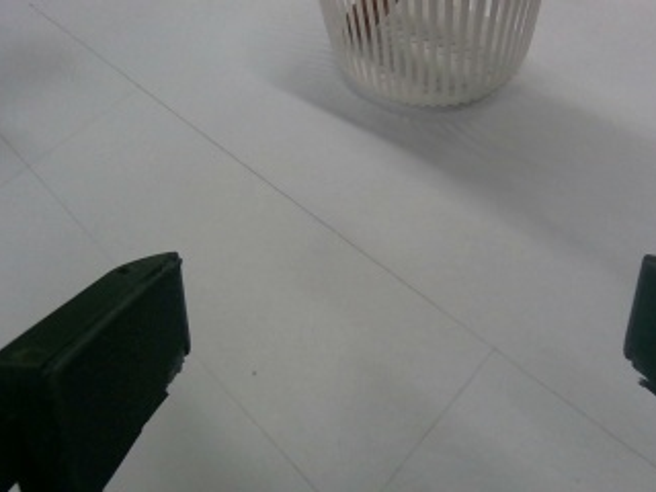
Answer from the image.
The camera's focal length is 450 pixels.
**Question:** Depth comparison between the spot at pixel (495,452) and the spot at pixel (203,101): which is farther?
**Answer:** spot at pixel (203,101)

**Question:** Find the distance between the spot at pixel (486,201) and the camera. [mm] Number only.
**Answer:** 227

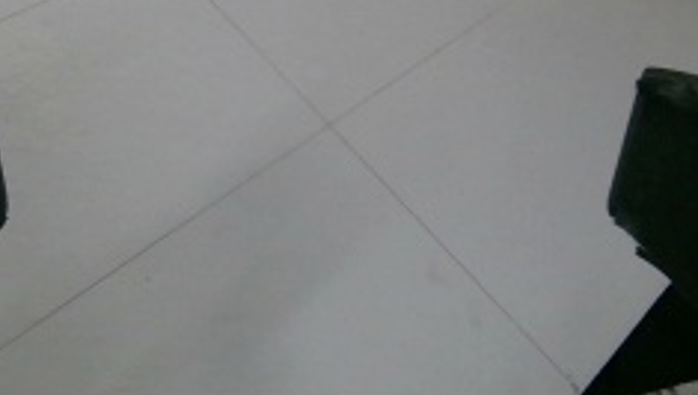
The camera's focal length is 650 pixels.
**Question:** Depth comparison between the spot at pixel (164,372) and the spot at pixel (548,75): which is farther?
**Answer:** spot at pixel (548,75)

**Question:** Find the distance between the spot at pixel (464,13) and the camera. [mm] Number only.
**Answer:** 256

